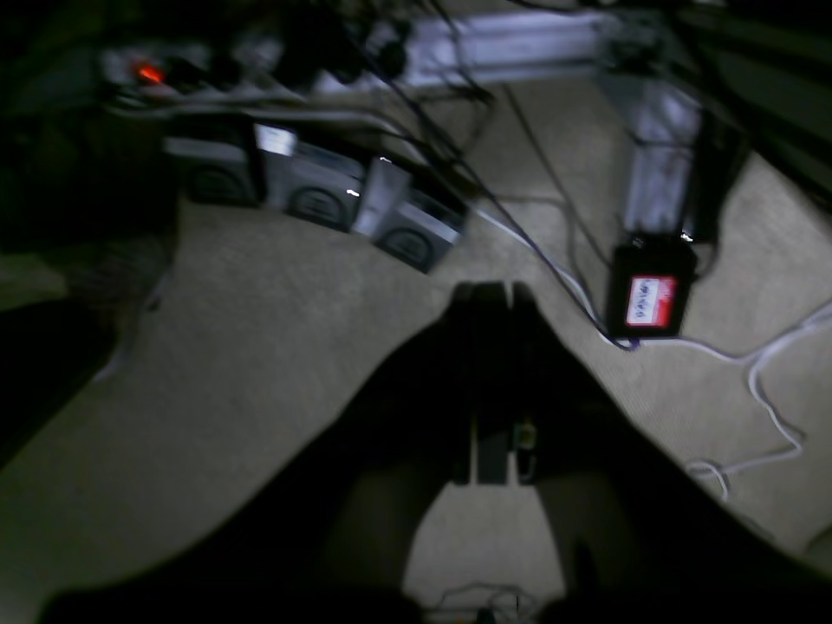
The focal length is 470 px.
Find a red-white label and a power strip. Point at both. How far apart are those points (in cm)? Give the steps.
Red-white label: pixel (651, 295), depth ≈ 60.5 cm
Power strip: pixel (208, 78), depth ≈ 45.9 cm
Gap across the image ≈ 52.7 cm
Depth gap = 60.5 − 45.9 = 14.6 cm
Total distance = √(gap across the image² + depth gap²) = √(52.7² + 14.6²) = 54.7 cm
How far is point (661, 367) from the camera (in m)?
0.81
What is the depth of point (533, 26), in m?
0.45
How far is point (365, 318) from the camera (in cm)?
72.2
